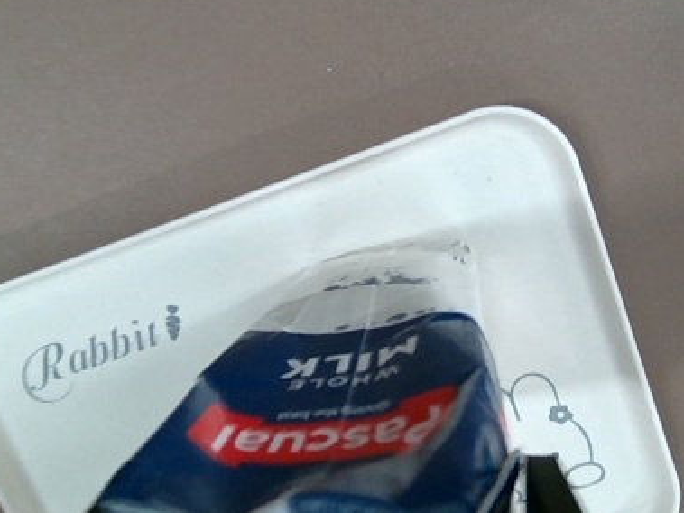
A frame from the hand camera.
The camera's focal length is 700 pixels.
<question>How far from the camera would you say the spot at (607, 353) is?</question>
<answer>about 30.3cm</answer>
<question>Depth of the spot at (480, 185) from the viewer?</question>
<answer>about 29.2cm</answer>
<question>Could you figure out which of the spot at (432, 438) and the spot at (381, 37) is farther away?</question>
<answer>the spot at (381, 37)</answer>
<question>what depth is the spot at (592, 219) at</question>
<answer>about 29.0cm</answer>
